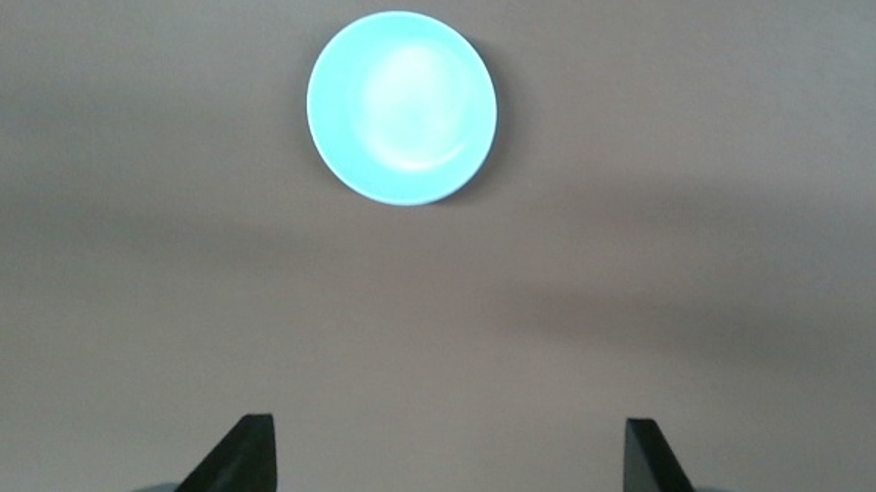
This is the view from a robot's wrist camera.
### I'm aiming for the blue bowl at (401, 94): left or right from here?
Left.

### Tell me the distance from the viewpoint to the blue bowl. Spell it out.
Forty-one centimetres.

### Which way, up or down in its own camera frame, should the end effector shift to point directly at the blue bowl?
Up.

